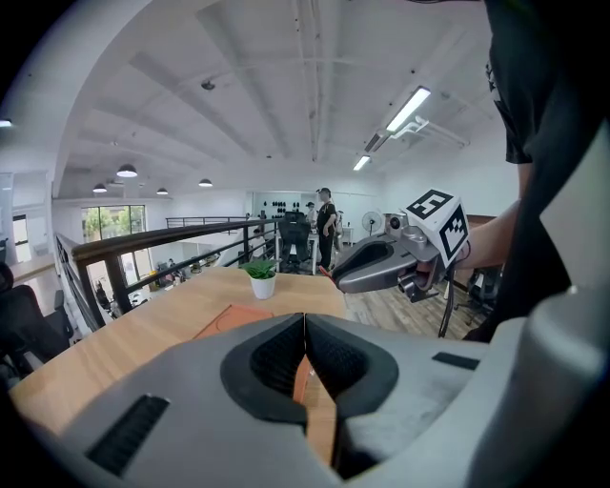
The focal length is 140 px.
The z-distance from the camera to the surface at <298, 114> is 278 cm.
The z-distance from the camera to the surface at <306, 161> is 529 cm.
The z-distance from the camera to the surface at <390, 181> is 468 cm.
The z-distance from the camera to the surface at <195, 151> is 378 cm.
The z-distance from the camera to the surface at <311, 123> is 293 cm.
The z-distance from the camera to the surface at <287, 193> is 565 cm.
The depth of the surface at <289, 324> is 9 cm.
